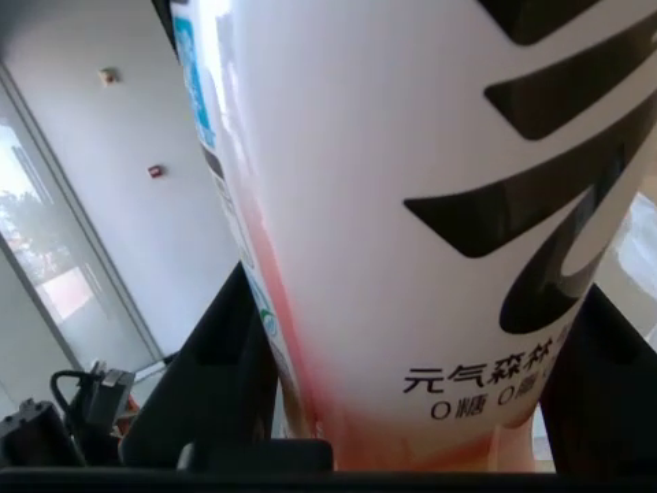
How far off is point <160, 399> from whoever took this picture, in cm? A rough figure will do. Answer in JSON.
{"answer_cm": 8}
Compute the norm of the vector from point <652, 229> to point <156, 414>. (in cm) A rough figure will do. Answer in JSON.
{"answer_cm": 48}
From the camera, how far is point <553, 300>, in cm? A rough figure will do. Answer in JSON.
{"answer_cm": 7}
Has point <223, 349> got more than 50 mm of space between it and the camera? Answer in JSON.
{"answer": true}
